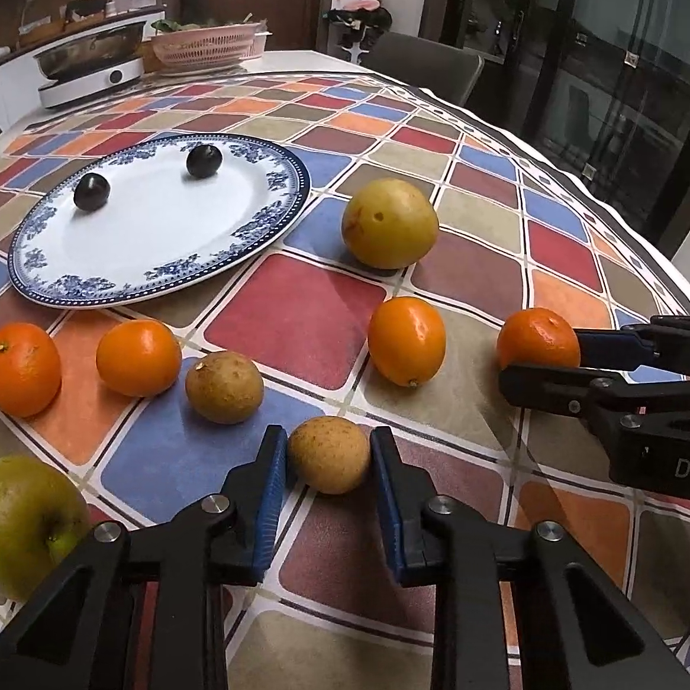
- If someone dragged the small tan round fruit at <329, 459> to the blue-patterned white plate at <155, 292>, would that drag bring the object closer to the camera or farther from it?
= farther
- Could you work out how the small tan round fruit at <329, 459> must move to reach the pink basket at <208, 47>, in terms of the camera's left/right, up/down and forward/back? [centimetres] Use signs: + is left and down and forward.
= 23.0, -60.5, 39.2
- Keeping the blue-patterned white plate at <155, 292> where it is, which way must the large yellow-green fruit at <390, 222> be moved to reach it, right or left?
= left
- Depth check: is the pink basket at <208, 47> closer to or farther from the camera than the large yellow-green fruit at <390, 222> is? Answer closer or farther.
= farther
- quick one: in the image, would the blue-patterned white plate at <155, 292> go down or up to get to the small tan round fruit at <329, 459>?
= down
- Does the large yellow-green fruit at <390, 222> need to move down or up in the image so that it reaches the small tan round fruit at <329, 459>?
= down
